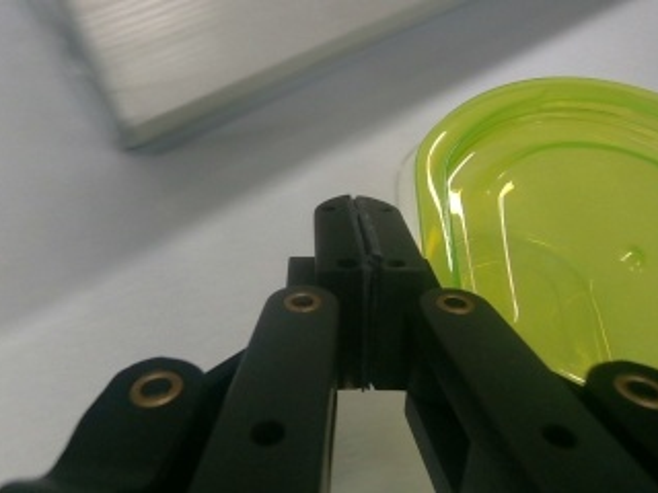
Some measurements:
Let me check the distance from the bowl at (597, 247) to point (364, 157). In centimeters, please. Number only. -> 9
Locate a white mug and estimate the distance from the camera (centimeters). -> Not in this picture.
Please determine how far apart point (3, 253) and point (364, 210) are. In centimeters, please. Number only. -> 12
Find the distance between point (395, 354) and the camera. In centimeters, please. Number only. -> 8
